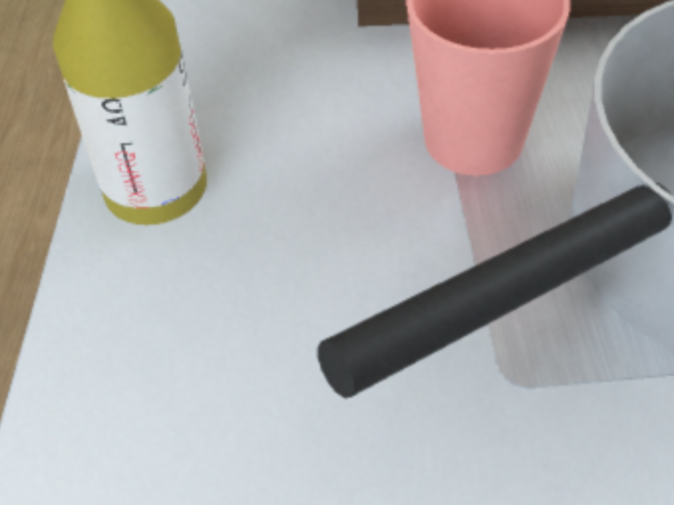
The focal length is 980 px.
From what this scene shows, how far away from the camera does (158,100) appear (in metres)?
0.475

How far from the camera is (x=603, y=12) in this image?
0.629 meters

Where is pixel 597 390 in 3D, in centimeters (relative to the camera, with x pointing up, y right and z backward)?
(-6.5, 12.2, -46.7)

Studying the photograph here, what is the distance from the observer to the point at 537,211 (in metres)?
0.533

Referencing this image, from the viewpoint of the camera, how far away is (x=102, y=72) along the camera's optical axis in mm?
451

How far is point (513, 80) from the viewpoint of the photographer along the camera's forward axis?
1.585ft

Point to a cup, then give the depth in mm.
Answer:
[478,84], 484 mm

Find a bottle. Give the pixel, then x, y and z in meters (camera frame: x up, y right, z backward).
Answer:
(128, 84), at (0.080, -0.099, -0.458)

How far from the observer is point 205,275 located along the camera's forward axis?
516 millimetres

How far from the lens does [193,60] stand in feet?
2.042

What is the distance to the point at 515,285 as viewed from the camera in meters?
0.371

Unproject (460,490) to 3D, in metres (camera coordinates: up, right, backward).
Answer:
(-0.105, 0.054, -0.439)
